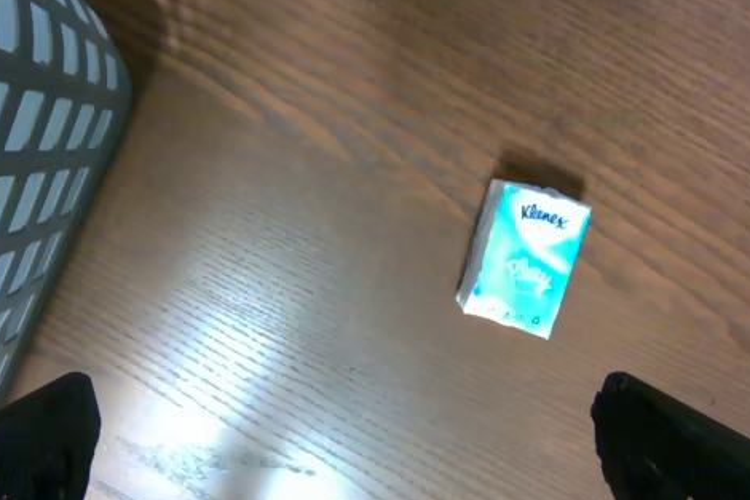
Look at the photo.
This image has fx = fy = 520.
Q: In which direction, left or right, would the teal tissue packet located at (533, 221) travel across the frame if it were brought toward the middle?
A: left
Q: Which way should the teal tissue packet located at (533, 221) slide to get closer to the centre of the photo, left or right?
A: left
